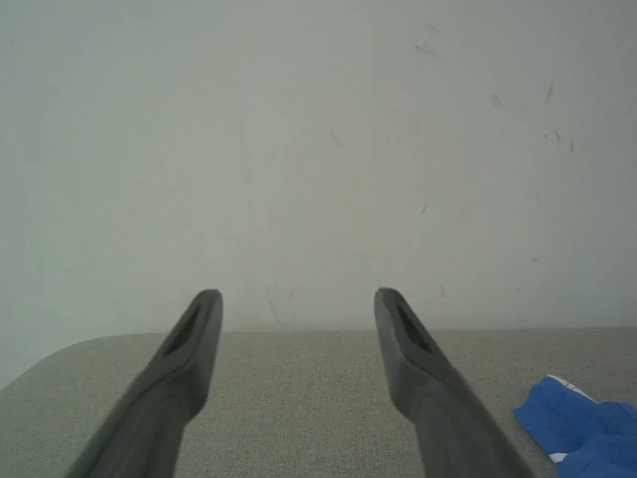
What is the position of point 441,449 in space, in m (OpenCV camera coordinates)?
(0.021, 0.036, 0.065)

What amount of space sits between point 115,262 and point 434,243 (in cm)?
49.3

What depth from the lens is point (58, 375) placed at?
0.441 meters

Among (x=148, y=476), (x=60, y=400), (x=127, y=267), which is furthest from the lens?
(x=127, y=267)

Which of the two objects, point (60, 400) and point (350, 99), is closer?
point (60, 400)

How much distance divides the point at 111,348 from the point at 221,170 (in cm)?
27.6

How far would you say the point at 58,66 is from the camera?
20.44 inches

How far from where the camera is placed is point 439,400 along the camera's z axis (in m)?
0.069

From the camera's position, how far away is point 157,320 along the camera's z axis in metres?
0.645

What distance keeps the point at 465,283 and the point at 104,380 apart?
474 millimetres

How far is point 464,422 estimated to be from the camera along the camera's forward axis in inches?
2.48

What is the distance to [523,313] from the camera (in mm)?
561

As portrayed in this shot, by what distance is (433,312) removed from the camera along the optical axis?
579mm

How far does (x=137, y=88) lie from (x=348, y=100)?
0.285 m

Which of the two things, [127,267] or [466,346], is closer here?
[466,346]

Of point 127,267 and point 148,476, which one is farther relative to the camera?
point 127,267

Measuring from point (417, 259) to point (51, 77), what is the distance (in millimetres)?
571

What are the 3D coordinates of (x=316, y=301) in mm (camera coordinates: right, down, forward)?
(-2, 97, 597)

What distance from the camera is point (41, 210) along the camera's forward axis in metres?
0.598

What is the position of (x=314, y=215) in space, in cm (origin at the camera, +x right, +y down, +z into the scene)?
(-0.6, -3.3, 54.8)

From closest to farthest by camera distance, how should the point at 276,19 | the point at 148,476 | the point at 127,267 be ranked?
1. the point at 148,476
2. the point at 276,19
3. the point at 127,267

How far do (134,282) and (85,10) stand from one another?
393 mm

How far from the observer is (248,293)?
1.991ft
